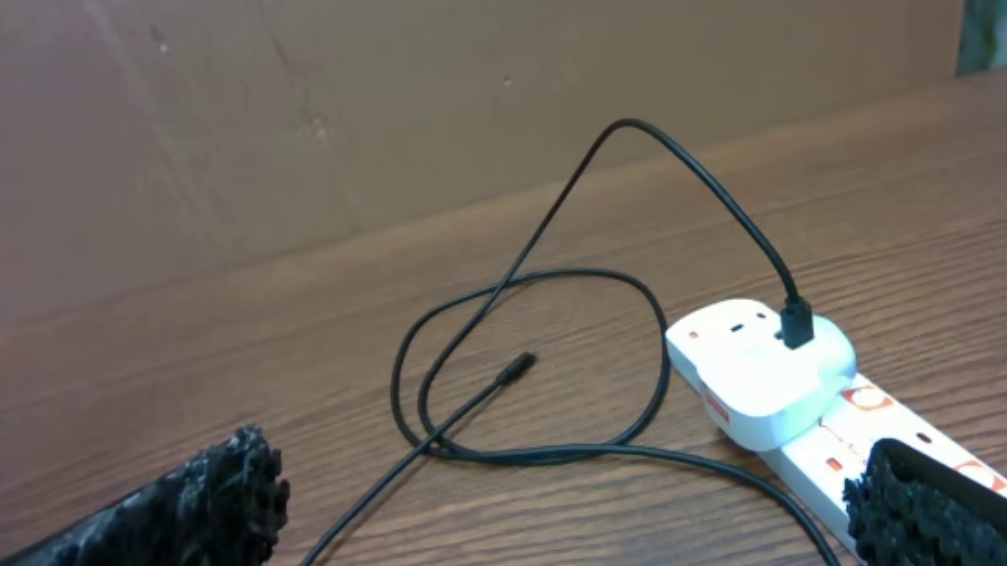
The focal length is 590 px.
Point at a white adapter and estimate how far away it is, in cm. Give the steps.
Location: (799, 409)
Endpoints: (813, 512), (903, 405)
Size in pixels = √((903 - 813)² + (512 - 405)²) = 140 px
Real size ≈ 6.4 cm
Depth = focal length · real size / size in pixels = 590 · 6.4 / 140 = 27.0 cm
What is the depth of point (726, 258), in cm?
44.1
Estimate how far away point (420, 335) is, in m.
0.444
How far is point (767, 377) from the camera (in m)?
0.264
